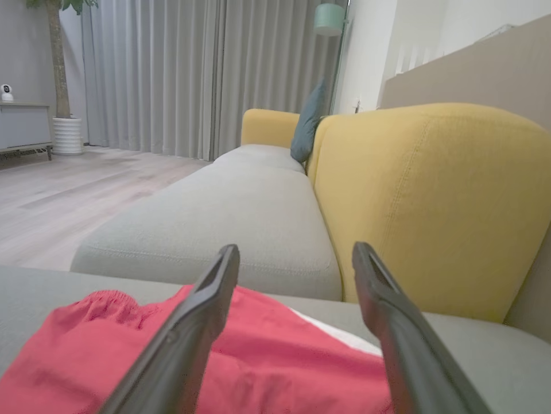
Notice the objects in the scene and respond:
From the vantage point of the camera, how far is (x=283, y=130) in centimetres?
276.2

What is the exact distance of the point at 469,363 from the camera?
0.293 metres

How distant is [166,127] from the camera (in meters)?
3.667

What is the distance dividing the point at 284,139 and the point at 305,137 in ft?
3.475

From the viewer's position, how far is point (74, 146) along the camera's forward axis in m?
3.044

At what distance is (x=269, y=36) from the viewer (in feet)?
11.067

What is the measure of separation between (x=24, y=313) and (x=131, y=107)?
3.856 meters

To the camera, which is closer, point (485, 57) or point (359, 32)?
point (485, 57)

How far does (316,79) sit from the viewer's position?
3.460 m

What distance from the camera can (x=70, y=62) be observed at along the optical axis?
3.280 meters

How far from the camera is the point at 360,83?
2.151 metres

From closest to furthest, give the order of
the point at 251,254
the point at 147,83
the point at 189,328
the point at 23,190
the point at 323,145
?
the point at 189,328, the point at 251,254, the point at 323,145, the point at 23,190, the point at 147,83

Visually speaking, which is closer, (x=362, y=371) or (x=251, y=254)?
(x=362, y=371)

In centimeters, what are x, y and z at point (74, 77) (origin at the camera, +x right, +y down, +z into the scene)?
(-226.2, -144.8, 335.9)

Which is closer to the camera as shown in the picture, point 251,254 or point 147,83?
point 251,254

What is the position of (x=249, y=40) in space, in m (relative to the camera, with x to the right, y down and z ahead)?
(-0.295, -1.899, 3.394)

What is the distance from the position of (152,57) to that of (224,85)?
33.85 inches

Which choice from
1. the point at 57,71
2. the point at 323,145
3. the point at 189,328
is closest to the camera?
the point at 189,328

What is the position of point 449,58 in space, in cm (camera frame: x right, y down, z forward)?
(57.6, -49.3, 93.0)

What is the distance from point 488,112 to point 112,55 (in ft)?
13.411

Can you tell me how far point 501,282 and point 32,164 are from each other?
10.589 ft

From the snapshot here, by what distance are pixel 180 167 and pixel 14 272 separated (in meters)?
2.766

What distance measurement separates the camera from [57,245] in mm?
1212
